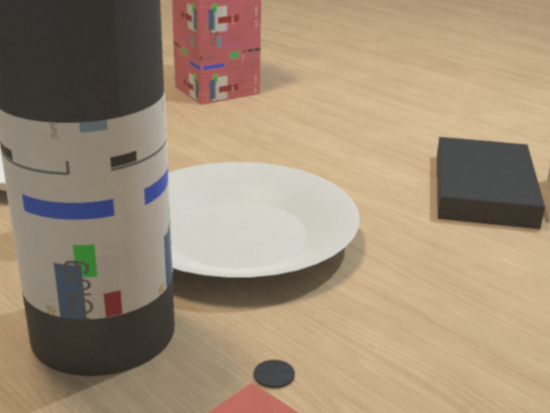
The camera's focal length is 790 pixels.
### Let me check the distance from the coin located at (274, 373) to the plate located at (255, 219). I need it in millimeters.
182

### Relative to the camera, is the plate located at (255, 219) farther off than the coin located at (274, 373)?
Yes

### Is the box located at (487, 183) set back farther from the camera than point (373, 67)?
No

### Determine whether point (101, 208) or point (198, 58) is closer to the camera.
point (101, 208)

